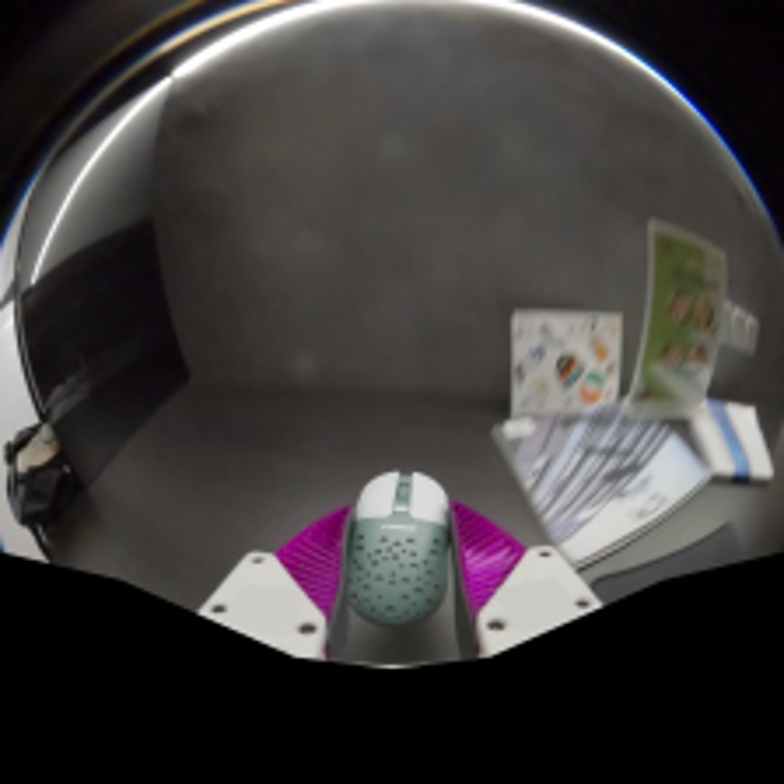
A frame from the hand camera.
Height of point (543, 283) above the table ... 0.191 metres
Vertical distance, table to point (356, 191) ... 0.334 metres
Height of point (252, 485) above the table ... 0.000 metres
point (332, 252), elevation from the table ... 0.240 metres
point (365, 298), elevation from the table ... 0.161 metres
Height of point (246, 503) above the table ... 0.000 metres
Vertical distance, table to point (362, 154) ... 0.395 metres
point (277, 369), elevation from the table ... 0.033 metres
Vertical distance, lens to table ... 0.272 metres
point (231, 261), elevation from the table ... 0.256 metres
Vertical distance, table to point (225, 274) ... 0.235 metres
